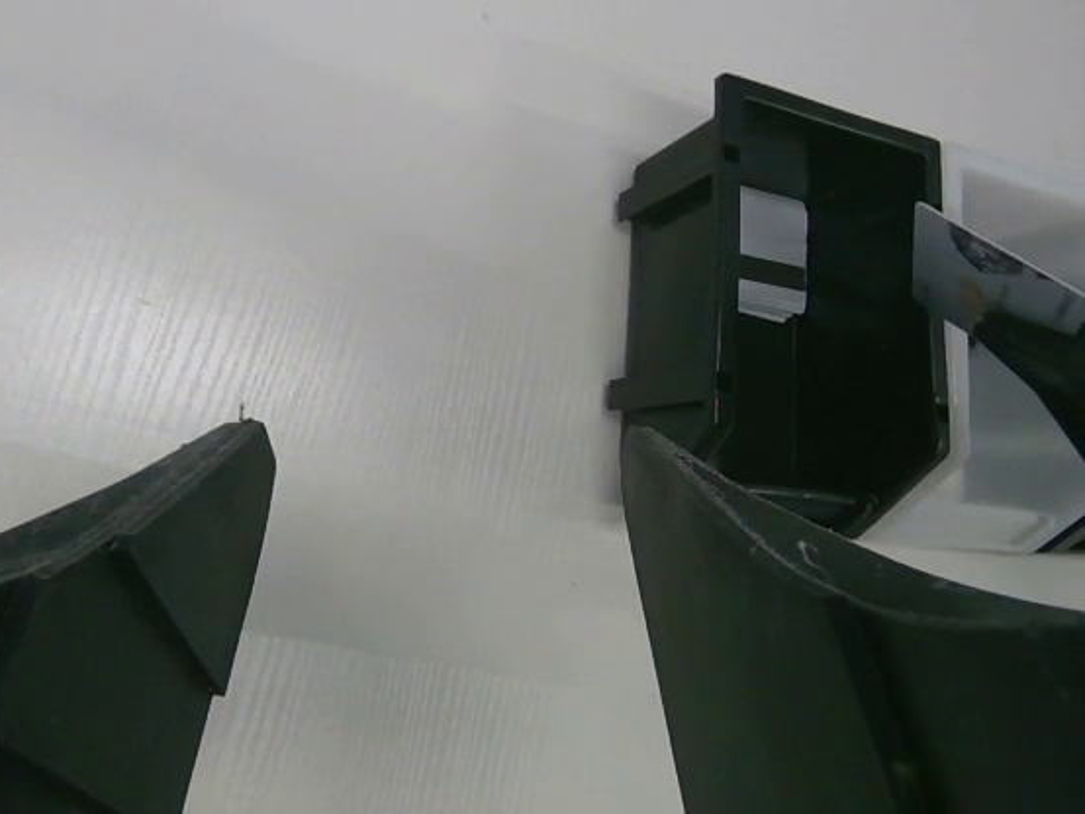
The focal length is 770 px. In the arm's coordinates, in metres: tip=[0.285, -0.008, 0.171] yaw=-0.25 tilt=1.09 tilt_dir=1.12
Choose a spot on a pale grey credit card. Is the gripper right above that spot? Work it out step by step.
Pale grey credit card: pixel (964, 276)
Going straight down, the gripper lands at: (313, 453)
Offset right in the image ≈ 0.195 m
Offset up in the image ≈ 0.059 m
Image right, in the arm's axes = (cos(yaw), sin(yaw)) = (cos(-0.25), sin(-0.25)) = (0.969, -0.247)
Image up, in the arm's axes = (-sin(yaw), cos(yaw)) = (0.247, 0.969)
Move = offset right × image right + offset up × image up = 0.195 × (0.969, -0.247) + 0.059 × (0.247, 0.969) = (0.204, 0.009) m
New position = tip + move = (0.285, -0.008) + (0.204, 0.009) = (0.489, 0.001) m
Distance to move = √(0.204² + 0.009²) = 0.204 m
Lined up (within 0.02 m)? 0.204 ≥ 0.02, so no
